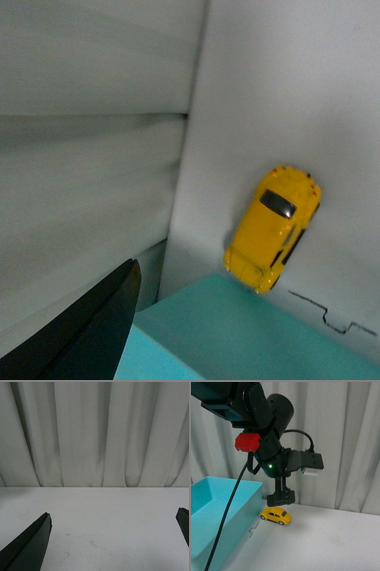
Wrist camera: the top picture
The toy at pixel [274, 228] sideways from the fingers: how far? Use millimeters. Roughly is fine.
18 right

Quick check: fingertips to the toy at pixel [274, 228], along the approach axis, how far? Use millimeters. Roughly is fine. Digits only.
97

